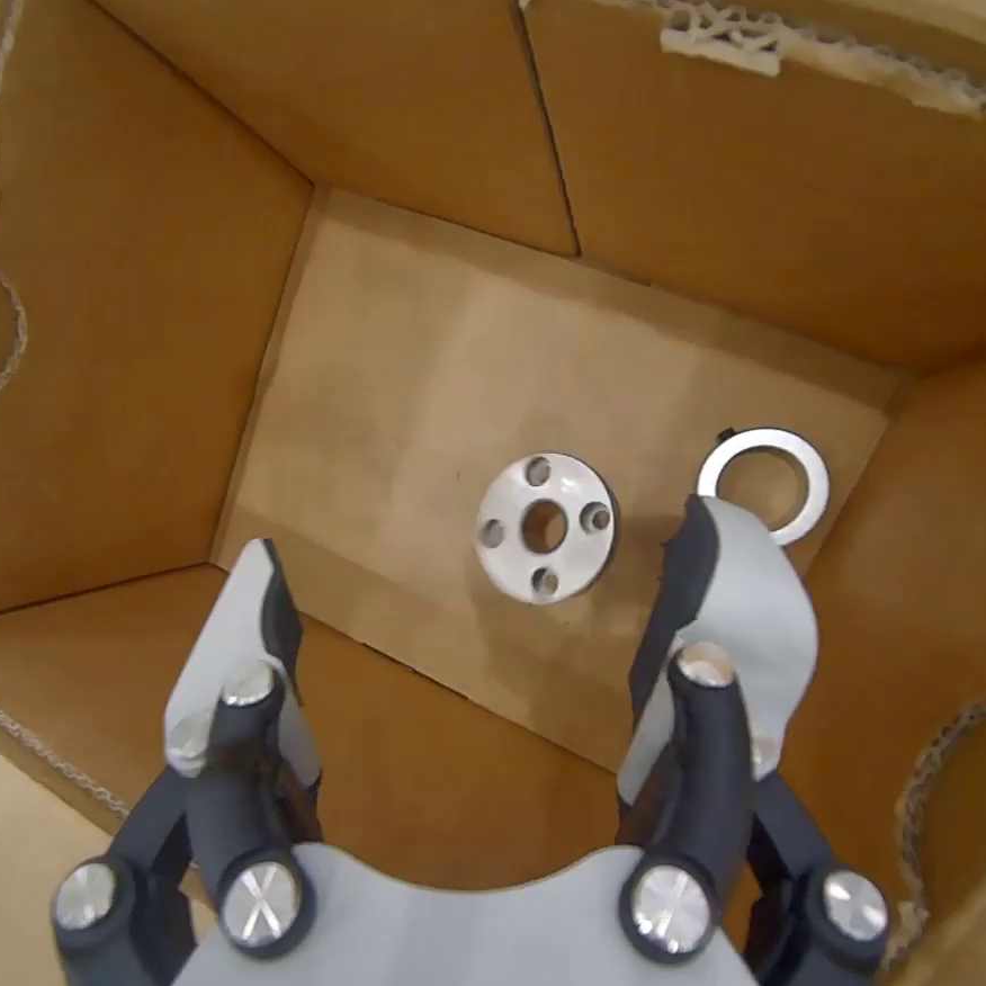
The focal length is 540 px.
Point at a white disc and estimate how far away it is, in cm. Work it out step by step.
Position in the image: (544, 496)
Edge pixels: (493, 581), (598, 476)
Size in pixels = √((598 − 493)² + (581 − 476)²) = 148 px
Physical size ≈ 6.7 cm
Depth = focal length × physical size ÷ size in pixels = 540 × 6.7 ÷ 148 = 24.4 cm
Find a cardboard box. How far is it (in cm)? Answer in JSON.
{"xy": [153, 270], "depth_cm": 20.7}
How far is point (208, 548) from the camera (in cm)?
31.0
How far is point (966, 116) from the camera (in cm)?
8.0
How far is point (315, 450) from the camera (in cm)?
28.8
